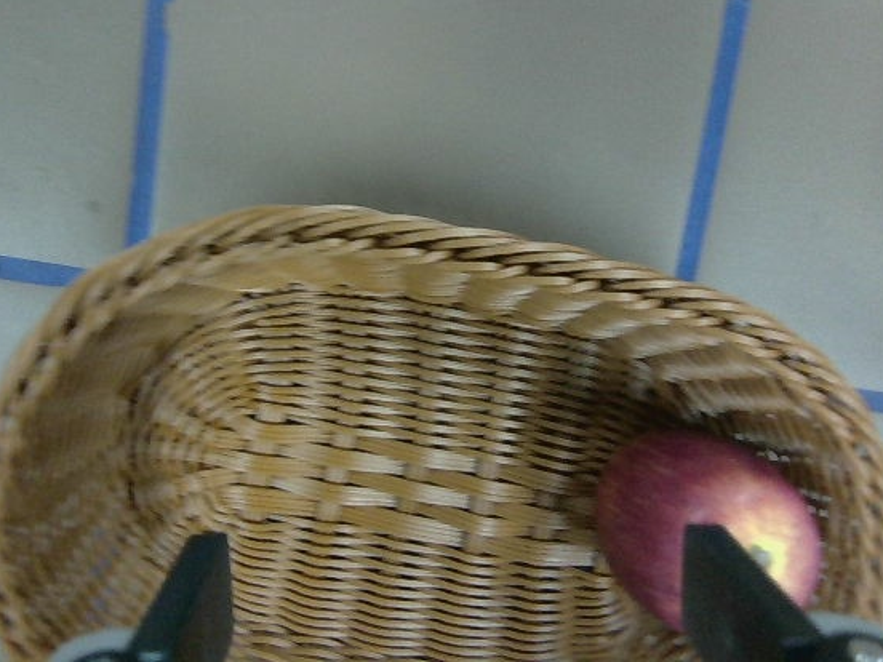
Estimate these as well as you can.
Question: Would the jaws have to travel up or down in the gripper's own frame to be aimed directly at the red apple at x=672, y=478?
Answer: down

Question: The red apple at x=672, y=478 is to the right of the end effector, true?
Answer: yes

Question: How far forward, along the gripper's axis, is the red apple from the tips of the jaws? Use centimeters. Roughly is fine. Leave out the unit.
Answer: 12

